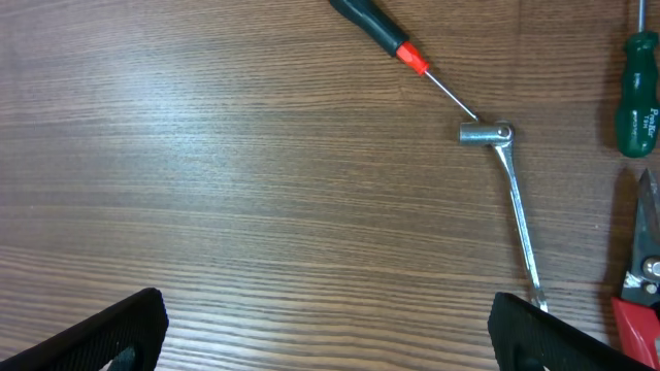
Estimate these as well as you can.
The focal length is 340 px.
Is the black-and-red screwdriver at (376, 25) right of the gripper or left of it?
From what I can see, right.
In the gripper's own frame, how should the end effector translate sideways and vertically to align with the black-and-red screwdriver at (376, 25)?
The gripper should go 3.3 cm to the right and 7.6 cm up.
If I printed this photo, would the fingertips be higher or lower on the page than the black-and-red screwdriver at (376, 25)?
The fingertips are lower in the photo.
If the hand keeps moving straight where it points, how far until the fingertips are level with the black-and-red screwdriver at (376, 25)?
Around 17.9 cm to go.
